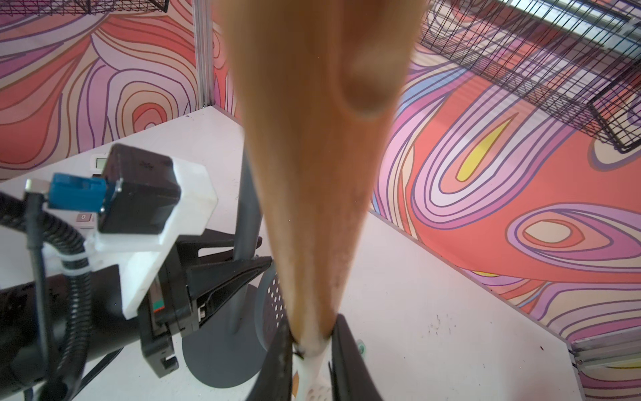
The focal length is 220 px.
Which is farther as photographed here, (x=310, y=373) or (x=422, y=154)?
(x=422, y=154)

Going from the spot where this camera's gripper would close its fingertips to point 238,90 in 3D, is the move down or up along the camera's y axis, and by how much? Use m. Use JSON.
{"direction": "up", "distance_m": 0.071}

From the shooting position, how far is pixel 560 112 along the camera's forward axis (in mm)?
387

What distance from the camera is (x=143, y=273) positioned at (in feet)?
0.41

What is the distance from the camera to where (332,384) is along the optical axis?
61mm

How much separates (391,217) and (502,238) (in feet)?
0.83

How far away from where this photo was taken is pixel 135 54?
20.61 inches

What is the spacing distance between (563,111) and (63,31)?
2.960ft

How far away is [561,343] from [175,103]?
1.17 m

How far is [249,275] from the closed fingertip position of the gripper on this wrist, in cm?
11.9

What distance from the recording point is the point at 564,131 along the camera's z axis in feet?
1.30

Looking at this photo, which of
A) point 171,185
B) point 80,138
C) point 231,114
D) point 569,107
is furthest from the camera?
point 231,114

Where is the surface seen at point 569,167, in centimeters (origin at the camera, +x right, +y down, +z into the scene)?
(48.0, -5.5, 41.4)

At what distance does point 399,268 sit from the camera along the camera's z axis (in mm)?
530

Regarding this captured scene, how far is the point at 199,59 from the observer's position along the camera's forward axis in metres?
0.67

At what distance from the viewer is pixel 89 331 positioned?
0.13 m

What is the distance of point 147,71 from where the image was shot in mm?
565

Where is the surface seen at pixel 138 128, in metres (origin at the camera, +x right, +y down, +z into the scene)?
(-0.473, -0.183, 0.620)

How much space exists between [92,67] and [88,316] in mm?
576

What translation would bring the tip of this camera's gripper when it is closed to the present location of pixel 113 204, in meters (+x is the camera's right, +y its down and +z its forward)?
(-0.085, -0.049, 0.001)

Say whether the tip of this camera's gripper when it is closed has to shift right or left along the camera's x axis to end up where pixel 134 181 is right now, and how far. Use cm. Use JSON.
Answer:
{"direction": "left", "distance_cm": 7.7}

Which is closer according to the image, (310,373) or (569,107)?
(310,373)

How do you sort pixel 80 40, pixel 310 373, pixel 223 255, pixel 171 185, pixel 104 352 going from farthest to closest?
1. pixel 80 40
2. pixel 223 255
3. pixel 104 352
4. pixel 171 185
5. pixel 310 373

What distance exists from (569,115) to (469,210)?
0.23 m

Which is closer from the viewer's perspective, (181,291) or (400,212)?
(181,291)

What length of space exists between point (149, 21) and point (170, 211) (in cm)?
63.4

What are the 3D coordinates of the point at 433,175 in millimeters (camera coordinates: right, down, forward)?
(298, -54, 540)
